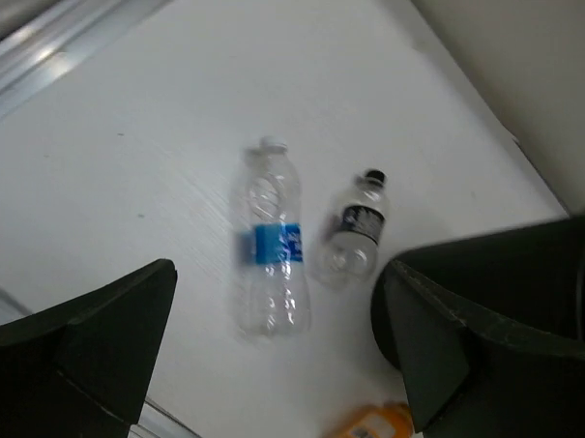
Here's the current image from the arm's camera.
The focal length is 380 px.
How much distance separates the camera from the spot at <164, 112>? Use a full sentence. -> The spot at <164, 112> sits 429 mm from the camera.
how far away is the spot at <18, 193> from the camera in this shot
Use a full sentence. -> The spot at <18, 193> has a depth from the camera of 357 mm.
how much farther is the spot at <263, 163> compared to the spot at <177, 297>
Use a full sentence. -> Along the optical axis, the spot at <263, 163> is offset behind the spot at <177, 297> by 68 mm.
how far away is the spot at <309, 414> from the camera in this shot
Use a full sentence. -> Seen from the camera, the spot at <309, 414> lies at a depth of 454 mm.
what depth is the spot at <502, 46> at
Use a full sentence. -> The spot at <502, 46> sits 617 mm from the camera.
Is the spot at <326, 17> less than 200 mm from the camera? -> no
dist the spot at <263, 163> to the spot at <502, 46>? Use a full sentence. -> In the real scene, the spot at <263, 163> and the spot at <502, 46> are separated by 455 mm, point to point.
